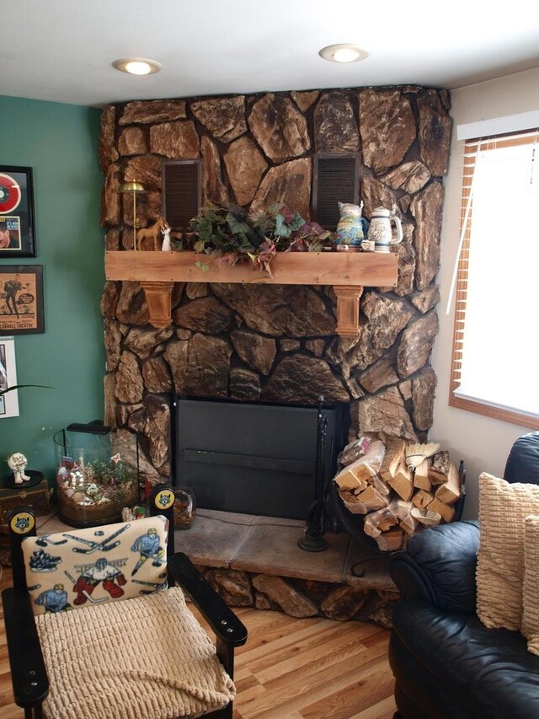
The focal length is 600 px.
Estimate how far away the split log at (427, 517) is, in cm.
255.5
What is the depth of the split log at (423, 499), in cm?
259.4
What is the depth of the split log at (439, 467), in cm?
261.7
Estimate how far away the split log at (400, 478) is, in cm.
260.2
